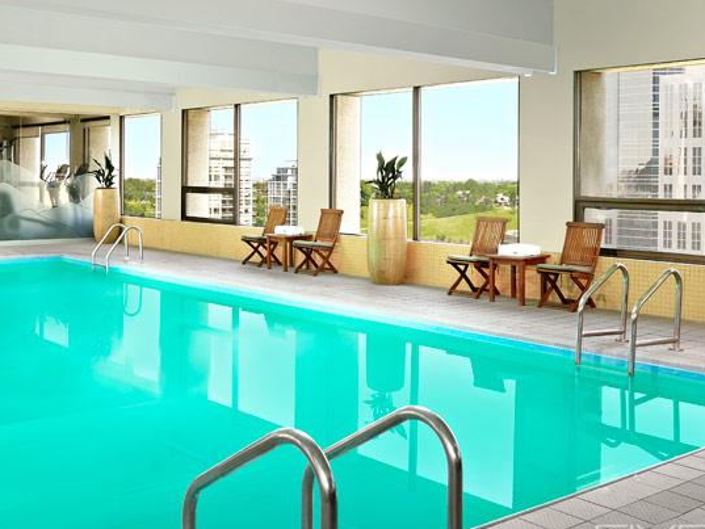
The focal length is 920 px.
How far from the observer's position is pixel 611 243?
920 centimetres

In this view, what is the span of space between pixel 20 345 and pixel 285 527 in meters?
4.65

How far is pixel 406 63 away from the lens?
11095mm

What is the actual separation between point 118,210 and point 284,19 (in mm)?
10965

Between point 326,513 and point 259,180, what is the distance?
39.3ft

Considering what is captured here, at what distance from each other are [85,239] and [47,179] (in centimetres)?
138

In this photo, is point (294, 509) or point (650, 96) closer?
point (294, 509)

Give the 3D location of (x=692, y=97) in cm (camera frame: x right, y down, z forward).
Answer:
(307, -151, 855)

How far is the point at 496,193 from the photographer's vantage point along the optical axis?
1061cm

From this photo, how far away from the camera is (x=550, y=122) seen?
942cm

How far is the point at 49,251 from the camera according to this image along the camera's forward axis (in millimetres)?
15408

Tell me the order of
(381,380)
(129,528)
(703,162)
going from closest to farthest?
1. (129,528)
2. (381,380)
3. (703,162)

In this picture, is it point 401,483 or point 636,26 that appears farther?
point 636,26

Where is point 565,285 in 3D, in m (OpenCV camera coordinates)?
(2.11, 0.21, 9.36)

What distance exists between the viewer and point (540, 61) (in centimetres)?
882

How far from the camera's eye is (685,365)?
6605 millimetres

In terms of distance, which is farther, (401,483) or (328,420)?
(328,420)

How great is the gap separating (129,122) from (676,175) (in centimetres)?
1115

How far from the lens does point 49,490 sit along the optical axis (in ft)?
14.3

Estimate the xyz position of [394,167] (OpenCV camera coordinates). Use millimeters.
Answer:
(488, -1151, 10960)

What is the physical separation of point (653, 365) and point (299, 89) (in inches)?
254

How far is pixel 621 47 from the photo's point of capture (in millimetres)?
8774

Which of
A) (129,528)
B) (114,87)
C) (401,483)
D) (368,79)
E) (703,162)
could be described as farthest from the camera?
(114,87)
